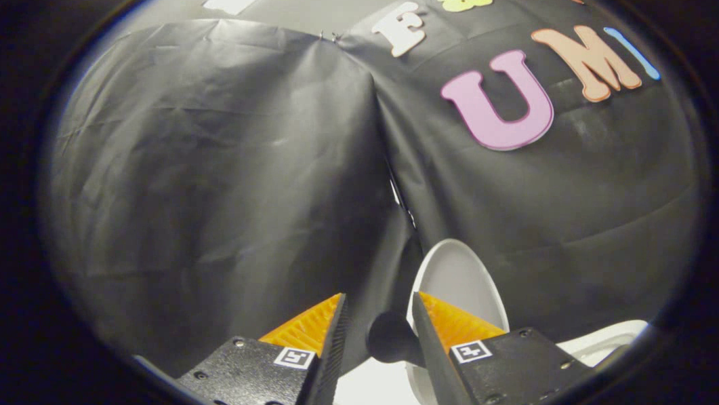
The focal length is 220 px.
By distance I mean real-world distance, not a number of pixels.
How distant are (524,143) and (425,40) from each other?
0.528m

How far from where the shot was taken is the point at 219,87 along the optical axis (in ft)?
1.375

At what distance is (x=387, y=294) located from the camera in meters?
0.472

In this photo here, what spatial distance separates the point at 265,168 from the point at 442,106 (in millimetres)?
483

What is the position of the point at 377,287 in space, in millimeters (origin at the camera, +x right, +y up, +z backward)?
(37, -228, -472)

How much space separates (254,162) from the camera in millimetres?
423

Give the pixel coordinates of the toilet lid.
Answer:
[458, 280]

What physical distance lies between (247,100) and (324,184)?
0.355 m

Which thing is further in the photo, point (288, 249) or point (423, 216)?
point (423, 216)

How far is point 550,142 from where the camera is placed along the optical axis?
32.8 cm

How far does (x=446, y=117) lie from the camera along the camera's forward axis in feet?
1.658

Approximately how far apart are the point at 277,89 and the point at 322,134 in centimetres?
24.1

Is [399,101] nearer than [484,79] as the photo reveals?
No

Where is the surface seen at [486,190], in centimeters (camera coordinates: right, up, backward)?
(29.2, 2.9, -44.3)

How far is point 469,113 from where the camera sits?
0.457 meters

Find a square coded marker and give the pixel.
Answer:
(293,357)

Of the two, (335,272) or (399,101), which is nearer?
(335,272)

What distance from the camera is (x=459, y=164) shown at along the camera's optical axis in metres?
0.485

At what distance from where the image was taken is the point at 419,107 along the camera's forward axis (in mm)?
570
